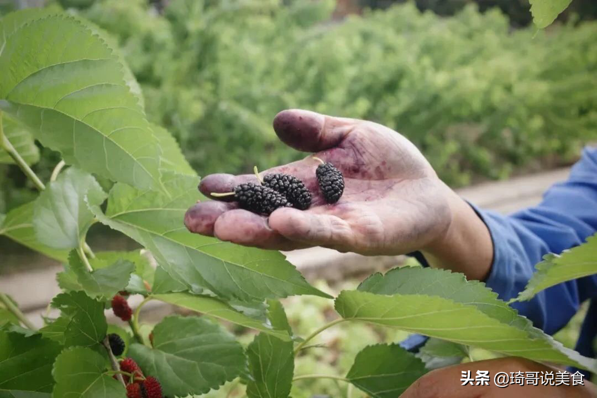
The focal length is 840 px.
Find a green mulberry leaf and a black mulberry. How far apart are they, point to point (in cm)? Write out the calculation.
Green mulberry leaf: at (199, 249), depth ~ 42.9 cm
Black mulberry: at (259, 199), depth ~ 47.3 cm
Gap across the image ~ 3.9 cm
Depth gap = 47.3 - 42.9 = 4.4 cm
Distance = sqrt(gap across the image**2 + depth gap**2) = sqrt(3.9**2 + 4.4**2) = 5.9 cm
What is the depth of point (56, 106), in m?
0.401
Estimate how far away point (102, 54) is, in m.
0.398
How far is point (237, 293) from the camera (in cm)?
41.2
